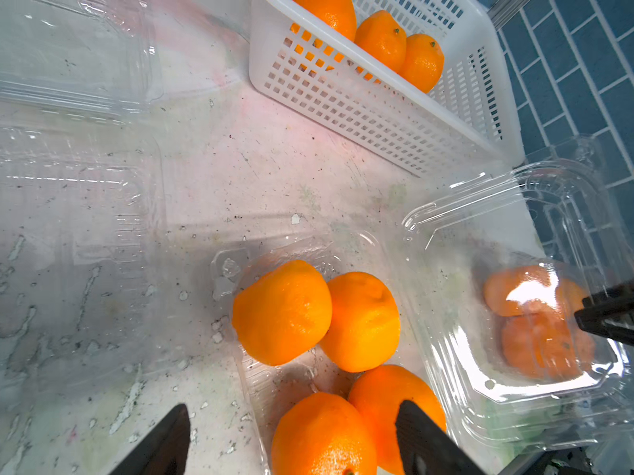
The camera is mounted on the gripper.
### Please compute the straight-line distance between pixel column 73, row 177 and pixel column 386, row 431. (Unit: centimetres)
I get 29 centimetres.

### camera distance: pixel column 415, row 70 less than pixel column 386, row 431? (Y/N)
N

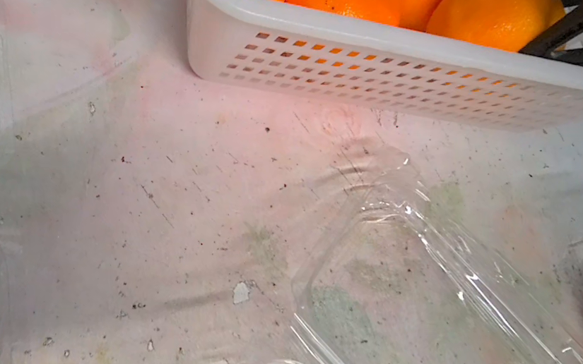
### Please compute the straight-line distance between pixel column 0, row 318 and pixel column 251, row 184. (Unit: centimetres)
I get 16 centimetres.

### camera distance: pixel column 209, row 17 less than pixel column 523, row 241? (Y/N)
Y

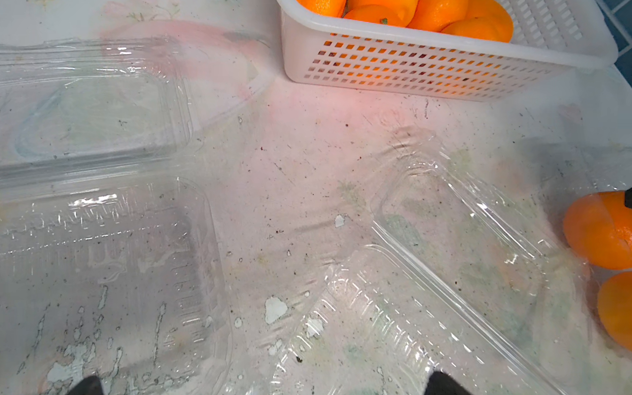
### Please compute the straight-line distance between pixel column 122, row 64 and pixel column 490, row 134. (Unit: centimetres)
I get 42 centimetres.

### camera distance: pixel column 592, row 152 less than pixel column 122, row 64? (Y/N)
N

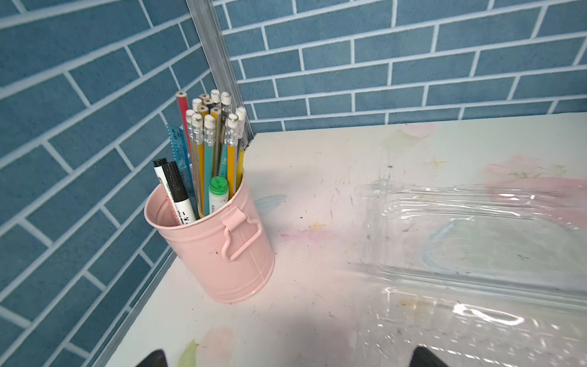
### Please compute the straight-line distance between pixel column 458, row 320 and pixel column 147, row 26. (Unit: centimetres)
I get 51 centimetres.

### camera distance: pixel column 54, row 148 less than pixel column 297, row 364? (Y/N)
N

